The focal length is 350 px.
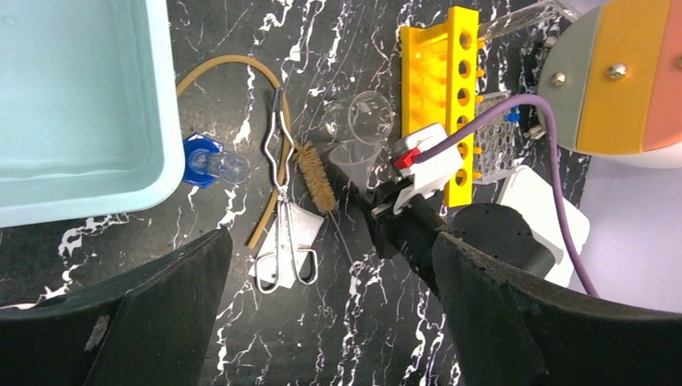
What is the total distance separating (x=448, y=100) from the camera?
15.94 inches

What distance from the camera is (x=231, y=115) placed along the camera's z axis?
1.225ft

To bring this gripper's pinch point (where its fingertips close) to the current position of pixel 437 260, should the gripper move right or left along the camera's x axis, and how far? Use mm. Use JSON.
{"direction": "right", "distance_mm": 44}

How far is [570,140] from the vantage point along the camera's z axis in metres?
0.53

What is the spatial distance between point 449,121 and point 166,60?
1.003ft

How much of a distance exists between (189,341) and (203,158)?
0.27m

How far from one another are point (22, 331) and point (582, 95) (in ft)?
2.14

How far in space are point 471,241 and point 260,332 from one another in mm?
286

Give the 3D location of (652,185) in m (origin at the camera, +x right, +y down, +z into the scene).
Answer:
(0.605, -0.021, 0.653)

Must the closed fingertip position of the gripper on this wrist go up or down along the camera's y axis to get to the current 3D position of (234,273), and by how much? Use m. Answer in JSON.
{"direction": "down", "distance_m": 0.070}

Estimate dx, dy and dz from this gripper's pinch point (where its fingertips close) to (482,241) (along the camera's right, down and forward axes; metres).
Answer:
(0.109, 0.015, 0.103)

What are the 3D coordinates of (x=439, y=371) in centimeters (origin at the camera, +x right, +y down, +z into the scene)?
(17.8, 29.6, 58.5)

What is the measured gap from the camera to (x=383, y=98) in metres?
0.46

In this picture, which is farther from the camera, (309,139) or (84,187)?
(309,139)

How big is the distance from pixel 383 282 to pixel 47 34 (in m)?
0.46

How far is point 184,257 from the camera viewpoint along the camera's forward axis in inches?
4.25

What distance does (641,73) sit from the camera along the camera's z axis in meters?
0.46

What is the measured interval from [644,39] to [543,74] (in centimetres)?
13.3

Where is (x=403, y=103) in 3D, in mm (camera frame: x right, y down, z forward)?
(93, -127, 473)

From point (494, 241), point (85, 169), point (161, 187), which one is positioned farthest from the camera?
point (85, 169)

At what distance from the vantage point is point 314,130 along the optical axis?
421 millimetres

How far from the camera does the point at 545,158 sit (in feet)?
2.13

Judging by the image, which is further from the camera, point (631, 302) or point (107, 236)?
point (631, 302)

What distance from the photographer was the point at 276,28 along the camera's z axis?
1.261 ft

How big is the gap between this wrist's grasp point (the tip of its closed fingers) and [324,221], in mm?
294

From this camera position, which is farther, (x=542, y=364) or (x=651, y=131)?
(x=651, y=131)

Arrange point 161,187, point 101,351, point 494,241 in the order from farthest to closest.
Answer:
point 494,241 → point 161,187 → point 101,351
